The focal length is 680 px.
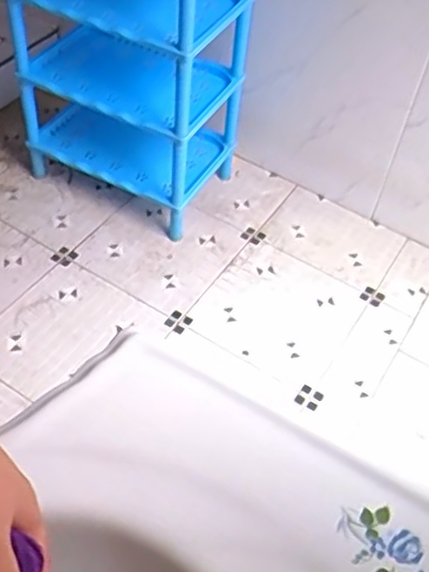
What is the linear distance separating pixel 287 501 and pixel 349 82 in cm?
114.4

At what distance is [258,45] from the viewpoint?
149.7 cm

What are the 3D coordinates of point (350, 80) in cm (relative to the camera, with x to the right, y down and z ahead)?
(27.9, -42.3, 135.8)

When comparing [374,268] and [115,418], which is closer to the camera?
[115,418]

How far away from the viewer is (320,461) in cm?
39.2

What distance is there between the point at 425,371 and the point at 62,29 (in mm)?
1233

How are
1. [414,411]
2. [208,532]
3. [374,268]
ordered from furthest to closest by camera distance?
[374,268] > [414,411] > [208,532]

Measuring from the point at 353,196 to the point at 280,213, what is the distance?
6.85 inches

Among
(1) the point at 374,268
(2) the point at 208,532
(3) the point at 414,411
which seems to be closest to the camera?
(2) the point at 208,532

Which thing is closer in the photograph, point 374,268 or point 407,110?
point 407,110

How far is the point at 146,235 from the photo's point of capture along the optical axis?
4.924 ft

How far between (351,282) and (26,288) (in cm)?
68.9

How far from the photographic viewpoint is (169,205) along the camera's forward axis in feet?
4.72

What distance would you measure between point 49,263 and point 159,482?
1.13m

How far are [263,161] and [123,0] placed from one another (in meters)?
0.55

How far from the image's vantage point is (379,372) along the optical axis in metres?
1.33

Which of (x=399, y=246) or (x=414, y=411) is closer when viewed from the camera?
(x=414, y=411)

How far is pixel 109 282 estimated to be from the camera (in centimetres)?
142.8

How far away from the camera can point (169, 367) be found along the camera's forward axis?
0.42 meters

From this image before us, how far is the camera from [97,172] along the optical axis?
1498 millimetres

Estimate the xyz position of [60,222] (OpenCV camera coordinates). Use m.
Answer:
(-0.346, -0.143, 1.522)

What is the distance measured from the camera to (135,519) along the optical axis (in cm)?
37.2

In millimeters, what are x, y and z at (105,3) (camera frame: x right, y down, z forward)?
(-215, -558, 1297)
